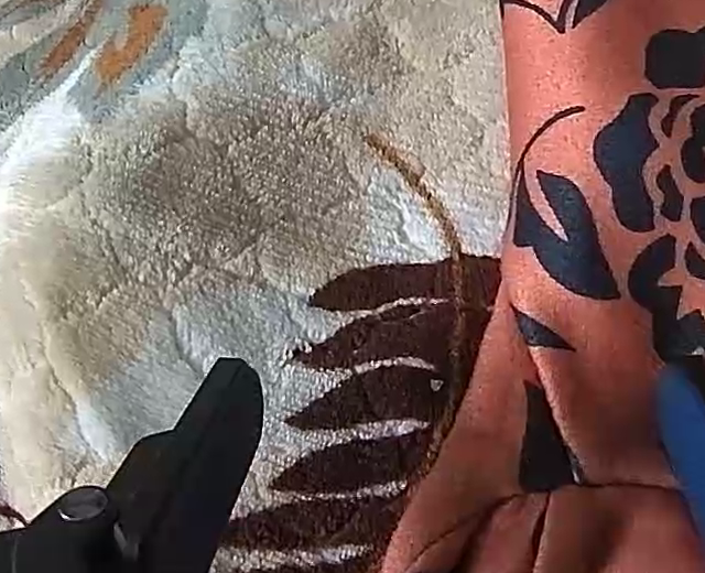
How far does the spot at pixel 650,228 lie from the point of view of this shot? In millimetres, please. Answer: It's roughly 114 mm from the lens.
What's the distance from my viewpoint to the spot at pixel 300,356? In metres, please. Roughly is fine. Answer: The depth is 0.15 m.
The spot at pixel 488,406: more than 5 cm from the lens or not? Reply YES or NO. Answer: YES
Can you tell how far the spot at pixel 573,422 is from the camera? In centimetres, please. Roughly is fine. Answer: 11 cm.
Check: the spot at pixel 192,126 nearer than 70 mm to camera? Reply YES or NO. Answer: NO
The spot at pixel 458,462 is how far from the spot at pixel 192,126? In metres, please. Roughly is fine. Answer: Approximately 0.11 m.
